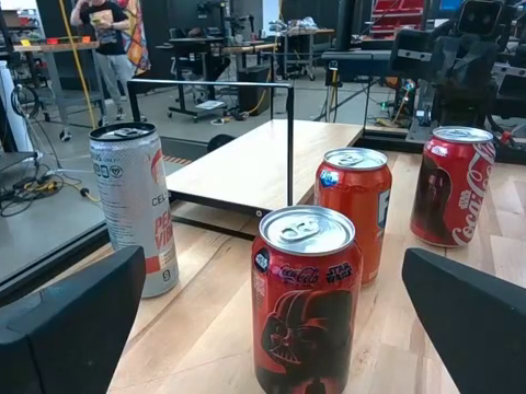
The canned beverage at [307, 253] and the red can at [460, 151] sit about 0.249 m from each other.
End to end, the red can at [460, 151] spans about 0.127 m.
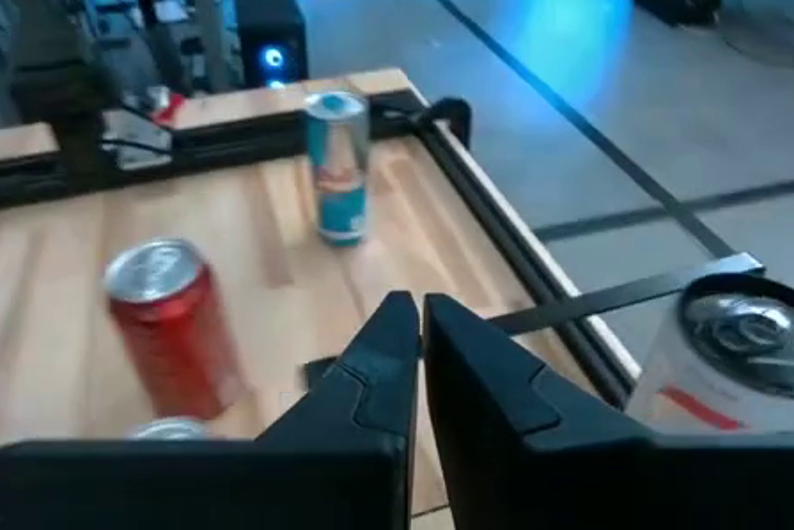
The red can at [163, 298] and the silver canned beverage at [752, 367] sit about 0.279 m from each other.
